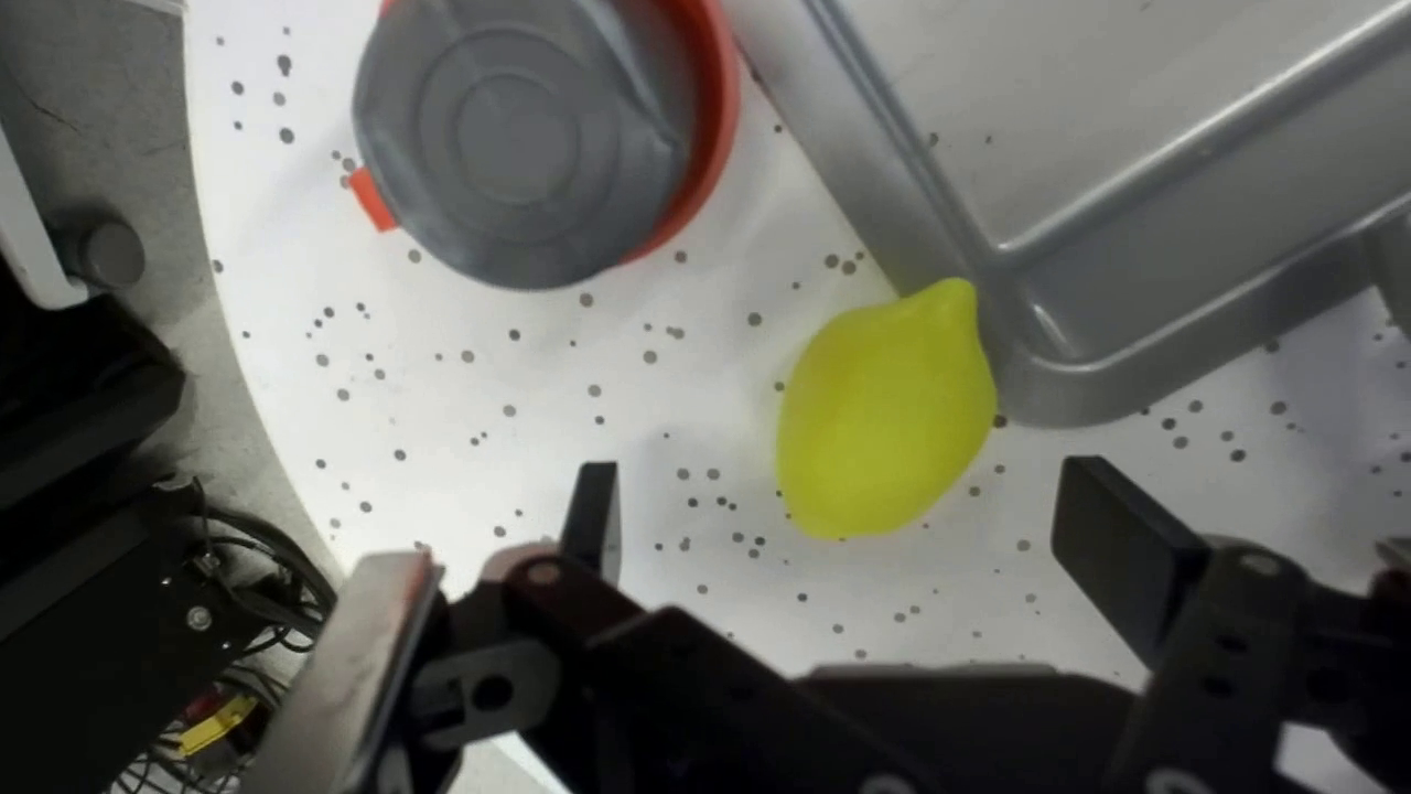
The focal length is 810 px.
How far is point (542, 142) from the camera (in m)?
0.107
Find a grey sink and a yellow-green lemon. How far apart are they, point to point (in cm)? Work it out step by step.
Grey sink: pixel (1148, 276), depth: about 17.2 cm
Yellow-green lemon: pixel (889, 414), depth: about 15.0 cm
Difference across the image: about 6.7 cm
Depth difference = 17.2 - 15.0 = 2.2 cm
Straight-line distance = sqrt(difference across the image^2 + depth difference^2) = sqrt(6.7^2 + 2.2^2) = 7.1 cm
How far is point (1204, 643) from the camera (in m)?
0.092
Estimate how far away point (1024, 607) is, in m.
0.204
